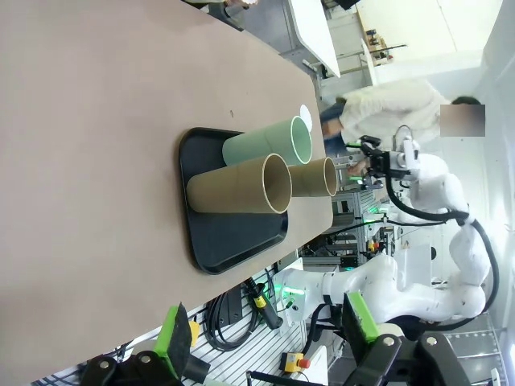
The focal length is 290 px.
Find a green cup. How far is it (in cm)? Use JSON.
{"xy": [286, 138], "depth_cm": 47.7}
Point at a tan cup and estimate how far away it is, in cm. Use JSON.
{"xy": [254, 185], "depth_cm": 38.7}
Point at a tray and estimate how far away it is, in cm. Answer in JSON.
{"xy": [224, 240], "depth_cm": 54.9}
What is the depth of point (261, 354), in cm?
87.2
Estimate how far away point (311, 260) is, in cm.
255.9
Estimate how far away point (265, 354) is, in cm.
89.4
